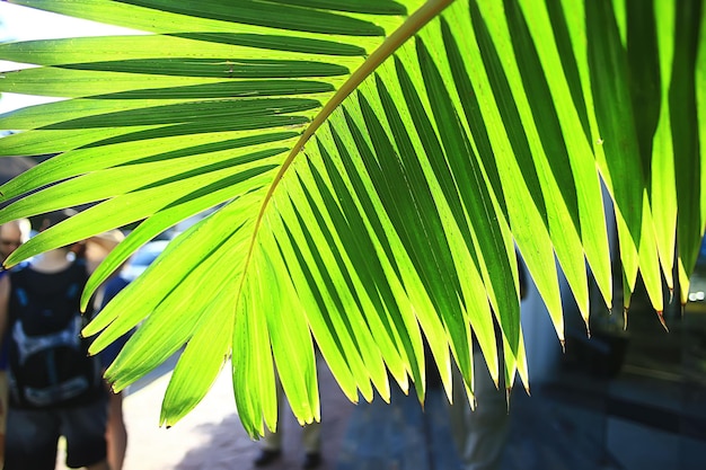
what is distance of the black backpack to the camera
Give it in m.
Approx. 2.59m.
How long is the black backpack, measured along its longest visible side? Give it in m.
Approx. 0.46m.
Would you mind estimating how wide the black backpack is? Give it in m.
Approx. 0.25m.
